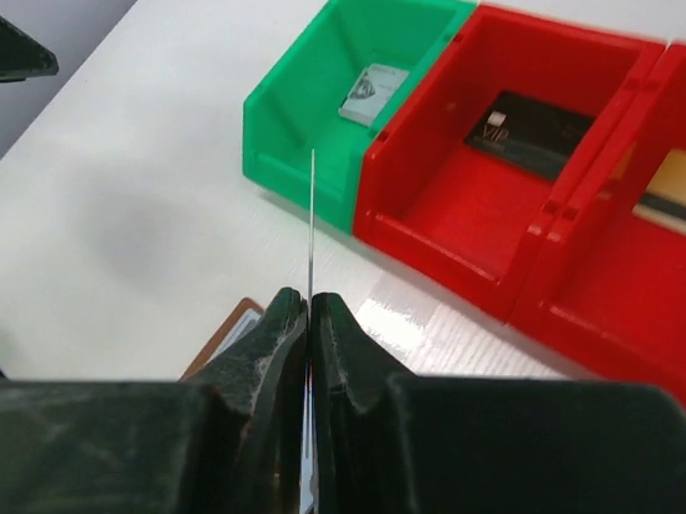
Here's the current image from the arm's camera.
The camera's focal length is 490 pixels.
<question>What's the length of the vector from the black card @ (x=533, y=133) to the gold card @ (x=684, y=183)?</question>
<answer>about 3.9 in</answer>
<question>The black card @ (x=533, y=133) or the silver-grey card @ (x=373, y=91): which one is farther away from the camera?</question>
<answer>the silver-grey card</answer>
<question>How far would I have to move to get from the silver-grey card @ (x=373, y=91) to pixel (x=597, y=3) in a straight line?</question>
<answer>about 7.6 in</answer>
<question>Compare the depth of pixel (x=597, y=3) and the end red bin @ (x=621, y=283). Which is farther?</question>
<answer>pixel (x=597, y=3)</answer>
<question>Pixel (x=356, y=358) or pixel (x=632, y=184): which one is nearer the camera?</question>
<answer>pixel (x=356, y=358)</answer>
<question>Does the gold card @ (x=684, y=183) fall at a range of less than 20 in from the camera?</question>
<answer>yes</answer>
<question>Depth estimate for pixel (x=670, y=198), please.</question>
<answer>about 12.3 in</answer>
